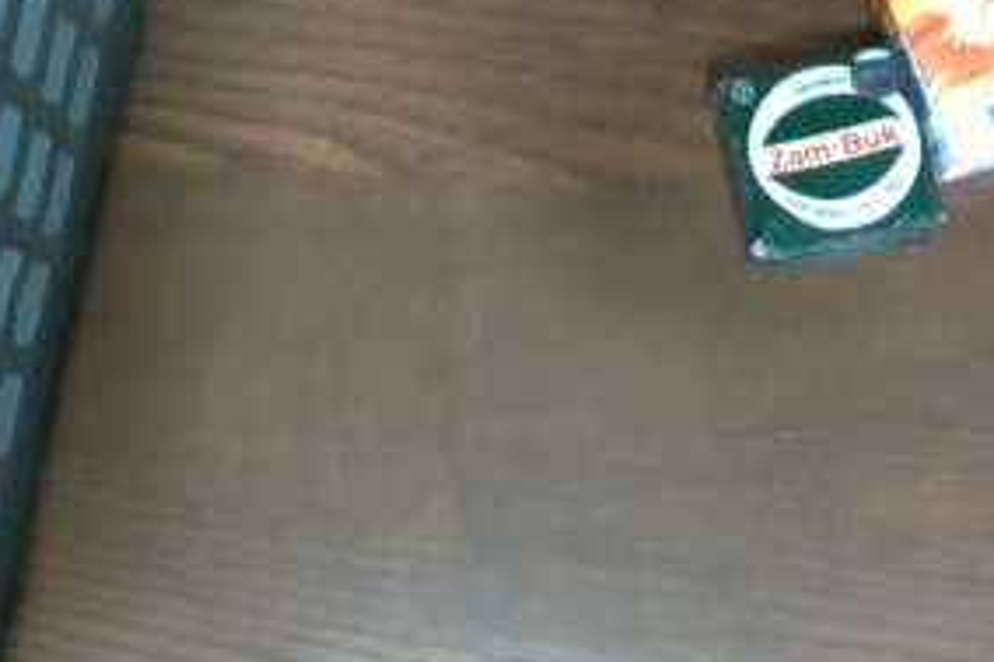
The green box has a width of 66 millimetres.
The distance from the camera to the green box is 373 millimetres.
